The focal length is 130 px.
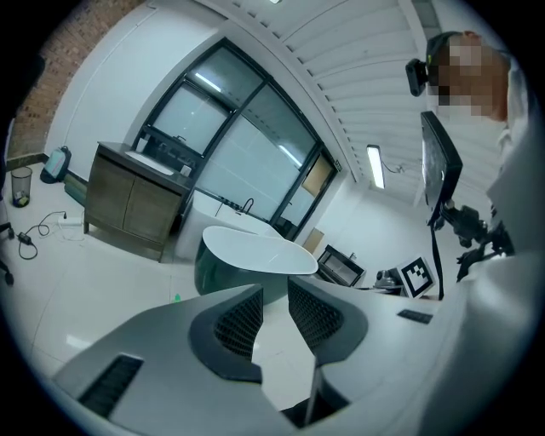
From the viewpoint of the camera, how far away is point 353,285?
2.302 metres

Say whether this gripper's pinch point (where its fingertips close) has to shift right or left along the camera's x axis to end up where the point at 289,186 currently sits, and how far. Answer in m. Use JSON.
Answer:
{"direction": "right", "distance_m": 0.284}

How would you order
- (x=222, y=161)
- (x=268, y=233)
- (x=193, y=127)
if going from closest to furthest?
1. (x=193, y=127)
2. (x=222, y=161)
3. (x=268, y=233)

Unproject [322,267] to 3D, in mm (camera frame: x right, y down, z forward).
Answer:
(1143, 1252, 2831)

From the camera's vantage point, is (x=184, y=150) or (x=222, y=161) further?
(x=222, y=161)

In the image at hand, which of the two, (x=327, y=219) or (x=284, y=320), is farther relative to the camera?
(x=327, y=219)

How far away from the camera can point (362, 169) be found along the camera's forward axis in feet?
9.016

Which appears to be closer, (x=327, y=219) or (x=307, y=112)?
(x=307, y=112)

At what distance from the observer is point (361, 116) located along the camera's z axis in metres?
1.472

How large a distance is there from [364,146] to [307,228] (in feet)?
7.030

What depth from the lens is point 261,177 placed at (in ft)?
6.876

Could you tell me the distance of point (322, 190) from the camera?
2984mm

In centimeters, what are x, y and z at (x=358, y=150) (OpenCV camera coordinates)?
(176.3, -135.8, 222.9)

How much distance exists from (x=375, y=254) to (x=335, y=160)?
2.247 m

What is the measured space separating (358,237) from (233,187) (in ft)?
9.732

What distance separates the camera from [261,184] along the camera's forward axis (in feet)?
7.068

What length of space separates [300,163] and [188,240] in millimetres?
2246

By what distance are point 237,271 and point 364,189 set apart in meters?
3.531

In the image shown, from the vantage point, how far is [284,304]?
53.58 inches

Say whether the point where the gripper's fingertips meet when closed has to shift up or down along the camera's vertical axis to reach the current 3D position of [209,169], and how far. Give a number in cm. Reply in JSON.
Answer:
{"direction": "up", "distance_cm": 69.6}

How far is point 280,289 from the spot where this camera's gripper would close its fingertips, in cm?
109.1

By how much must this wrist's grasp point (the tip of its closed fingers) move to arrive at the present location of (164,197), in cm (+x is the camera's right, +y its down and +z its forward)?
(-78.1, -17.6, 63.4)

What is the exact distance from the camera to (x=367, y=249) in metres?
2.552

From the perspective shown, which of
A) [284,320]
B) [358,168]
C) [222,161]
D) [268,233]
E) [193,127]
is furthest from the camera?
[358,168]

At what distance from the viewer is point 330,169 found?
287.3cm

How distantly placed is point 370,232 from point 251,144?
311.6 centimetres

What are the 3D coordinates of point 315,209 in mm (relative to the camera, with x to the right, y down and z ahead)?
(1000, -153, 3031)
